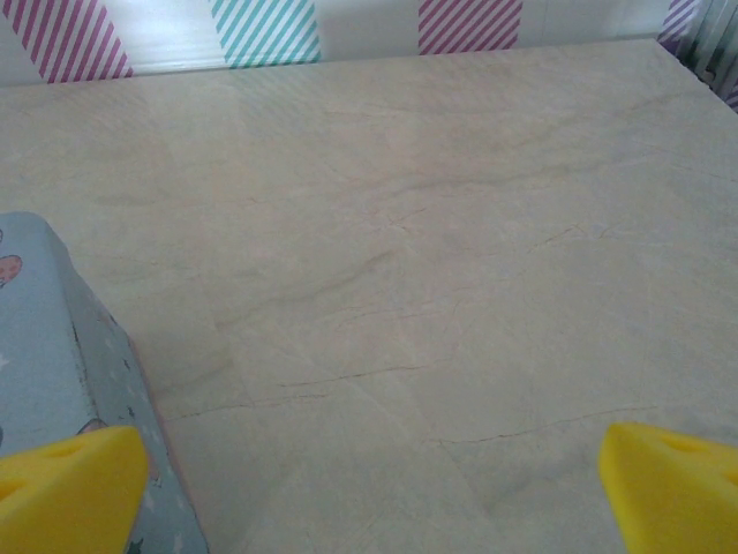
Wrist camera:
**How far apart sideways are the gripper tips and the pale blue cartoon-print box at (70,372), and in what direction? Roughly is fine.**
left 8 centimetres

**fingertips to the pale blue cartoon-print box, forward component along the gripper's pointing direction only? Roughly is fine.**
roughly 2 centimetres

